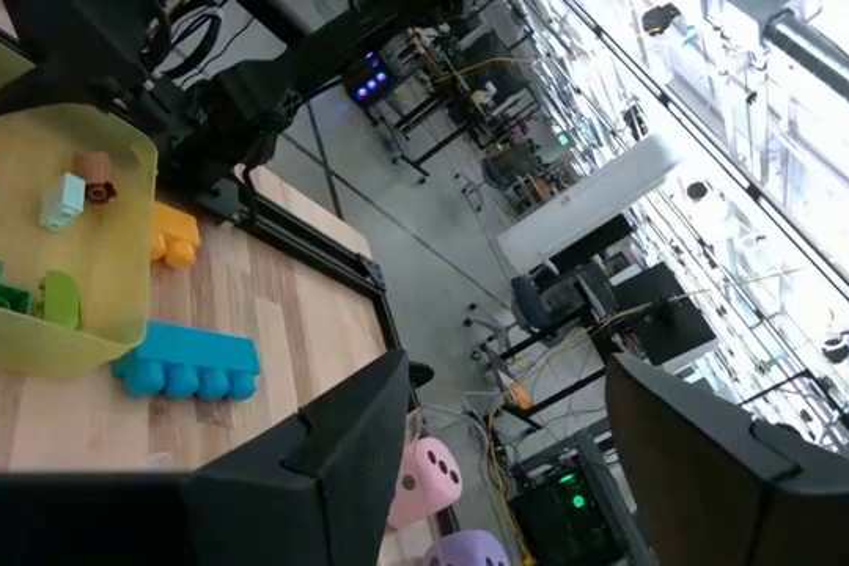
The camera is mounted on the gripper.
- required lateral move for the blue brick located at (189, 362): Left
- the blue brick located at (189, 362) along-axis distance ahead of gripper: 0.291 m
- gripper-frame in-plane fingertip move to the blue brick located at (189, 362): Left 0.245 m / down 0.161 m
